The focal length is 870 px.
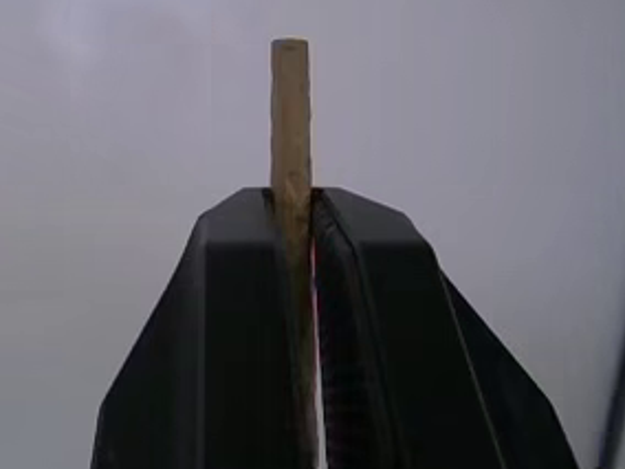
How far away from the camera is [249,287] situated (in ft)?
0.24

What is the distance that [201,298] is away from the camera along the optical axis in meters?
0.07

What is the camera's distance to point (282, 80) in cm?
10.4

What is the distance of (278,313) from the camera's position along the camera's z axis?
72 mm

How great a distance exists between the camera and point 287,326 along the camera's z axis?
0.07 metres

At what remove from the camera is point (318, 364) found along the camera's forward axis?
3.56 inches

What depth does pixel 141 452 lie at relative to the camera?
0.212 feet

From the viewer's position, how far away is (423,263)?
0.256ft

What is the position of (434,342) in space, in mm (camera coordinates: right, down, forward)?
(9, 8, 72)

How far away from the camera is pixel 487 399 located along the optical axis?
7.1 centimetres
